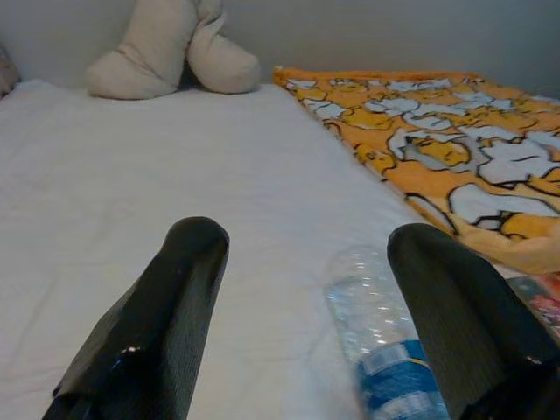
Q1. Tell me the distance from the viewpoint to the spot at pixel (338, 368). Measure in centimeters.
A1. approximately 26.9 centimeters

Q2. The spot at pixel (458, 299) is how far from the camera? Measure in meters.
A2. approximately 0.070 meters

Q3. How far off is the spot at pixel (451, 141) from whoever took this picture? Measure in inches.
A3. approximately 26.2 inches

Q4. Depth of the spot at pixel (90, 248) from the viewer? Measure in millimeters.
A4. approximately 381 millimeters

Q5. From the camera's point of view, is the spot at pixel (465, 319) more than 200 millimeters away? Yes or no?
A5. no

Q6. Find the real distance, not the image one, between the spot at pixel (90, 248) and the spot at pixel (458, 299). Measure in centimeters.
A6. approximately 39.5 centimeters

